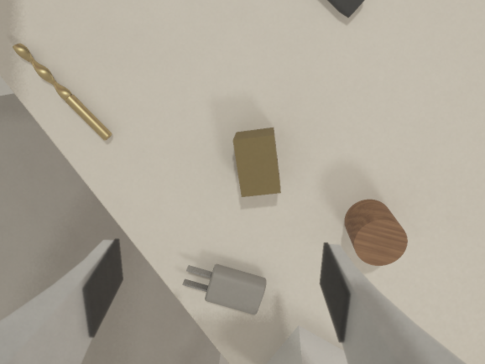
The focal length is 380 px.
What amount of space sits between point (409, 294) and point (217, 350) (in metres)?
0.83

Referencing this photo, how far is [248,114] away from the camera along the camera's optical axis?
251 mm

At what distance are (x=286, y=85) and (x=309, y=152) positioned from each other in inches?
1.82

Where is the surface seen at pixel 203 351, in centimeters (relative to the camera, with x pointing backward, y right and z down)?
(-94.9, -9.8, 42.3)

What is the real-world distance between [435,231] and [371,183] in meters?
0.06

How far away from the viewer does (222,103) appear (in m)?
0.25

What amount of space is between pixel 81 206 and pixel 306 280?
2.191 feet

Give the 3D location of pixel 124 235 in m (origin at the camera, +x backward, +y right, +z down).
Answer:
(-0.910, -0.283, 0.128)

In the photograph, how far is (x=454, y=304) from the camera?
28.7cm

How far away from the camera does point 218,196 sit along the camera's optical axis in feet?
0.89

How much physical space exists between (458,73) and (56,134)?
26.5cm

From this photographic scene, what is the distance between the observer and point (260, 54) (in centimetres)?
23.8

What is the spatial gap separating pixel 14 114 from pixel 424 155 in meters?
0.81

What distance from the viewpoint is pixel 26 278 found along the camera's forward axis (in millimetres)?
611

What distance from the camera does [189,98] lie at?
0.25 m

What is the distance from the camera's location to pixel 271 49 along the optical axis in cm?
23.7

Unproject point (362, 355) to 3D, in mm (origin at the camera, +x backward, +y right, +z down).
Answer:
(-87, 27, 40)

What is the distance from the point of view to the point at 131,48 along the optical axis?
0.795ft
